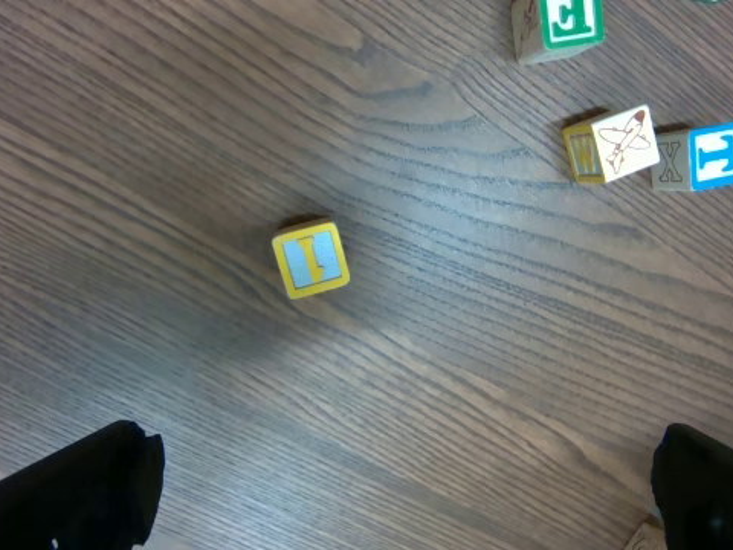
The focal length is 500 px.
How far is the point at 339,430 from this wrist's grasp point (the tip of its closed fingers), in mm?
191

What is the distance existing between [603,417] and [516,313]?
9.0cm

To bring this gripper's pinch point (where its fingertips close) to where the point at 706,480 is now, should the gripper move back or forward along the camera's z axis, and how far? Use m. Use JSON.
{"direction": "back", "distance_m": 0.019}

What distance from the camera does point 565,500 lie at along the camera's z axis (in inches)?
11.84

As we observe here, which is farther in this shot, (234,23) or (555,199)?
(555,199)

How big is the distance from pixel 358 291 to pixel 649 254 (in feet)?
0.555

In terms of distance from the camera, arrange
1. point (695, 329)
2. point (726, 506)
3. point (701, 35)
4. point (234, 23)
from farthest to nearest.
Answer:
1. point (695, 329)
2. point (701, 35)
3. point (234, 23)
4. point (726, 506)

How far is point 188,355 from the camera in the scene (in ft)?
0.858

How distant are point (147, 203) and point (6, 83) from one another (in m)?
0.078

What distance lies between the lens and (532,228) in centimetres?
26.7

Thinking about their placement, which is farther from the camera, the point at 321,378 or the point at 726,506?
the point at 321,378

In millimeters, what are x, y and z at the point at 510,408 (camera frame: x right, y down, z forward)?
(85, 78, 286)

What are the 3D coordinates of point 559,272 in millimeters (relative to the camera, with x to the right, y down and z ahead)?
(109, -1, 273)

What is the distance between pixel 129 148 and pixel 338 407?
16.8cm

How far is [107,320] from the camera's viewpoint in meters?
0.254

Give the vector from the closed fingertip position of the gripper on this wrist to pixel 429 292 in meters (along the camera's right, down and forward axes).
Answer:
(0.031, -0.025, 0.173)

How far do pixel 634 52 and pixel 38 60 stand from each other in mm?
292

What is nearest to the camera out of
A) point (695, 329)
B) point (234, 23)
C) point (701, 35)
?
point (234, 23)

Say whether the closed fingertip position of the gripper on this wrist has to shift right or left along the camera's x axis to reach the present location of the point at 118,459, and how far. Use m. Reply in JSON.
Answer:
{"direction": "left", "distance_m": 0.047}

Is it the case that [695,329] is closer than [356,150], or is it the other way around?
[356,150]

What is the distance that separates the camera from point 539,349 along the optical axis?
28.0 centimetres

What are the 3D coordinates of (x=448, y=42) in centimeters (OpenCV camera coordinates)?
(4.1, -11.6, 24.5)

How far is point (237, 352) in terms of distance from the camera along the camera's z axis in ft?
0.865

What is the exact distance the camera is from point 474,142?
256mm

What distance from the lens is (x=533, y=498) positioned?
0.979ft

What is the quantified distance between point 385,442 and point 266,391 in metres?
0.073

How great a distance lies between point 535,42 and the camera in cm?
22.7
